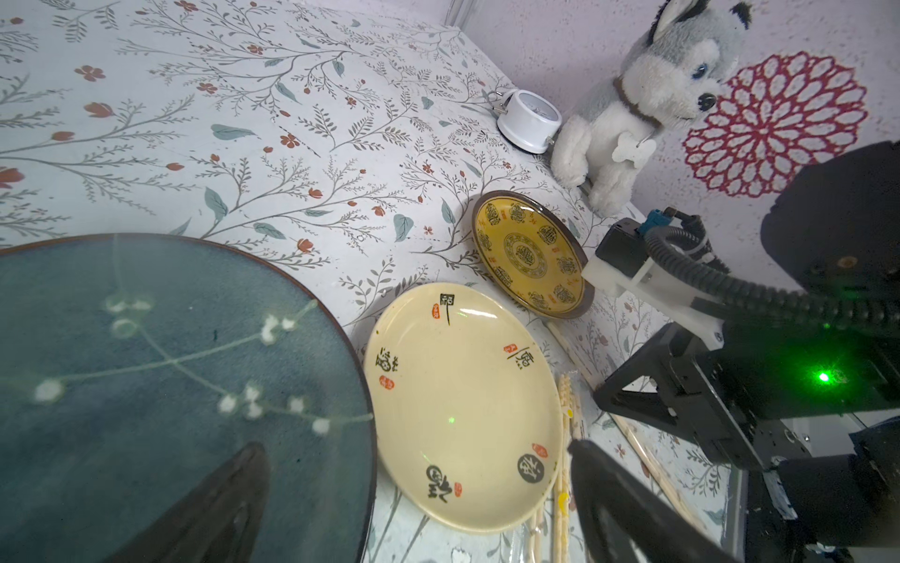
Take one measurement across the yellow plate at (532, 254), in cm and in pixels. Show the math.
Actual span ≈ 14.8 cm
Edges: (478, 201), (586, 309)
Span in the image = √((586 − 478)² + (309 − 201)²) = 153 px
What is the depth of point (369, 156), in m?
0.32
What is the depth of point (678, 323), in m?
0.21
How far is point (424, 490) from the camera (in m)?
0.17
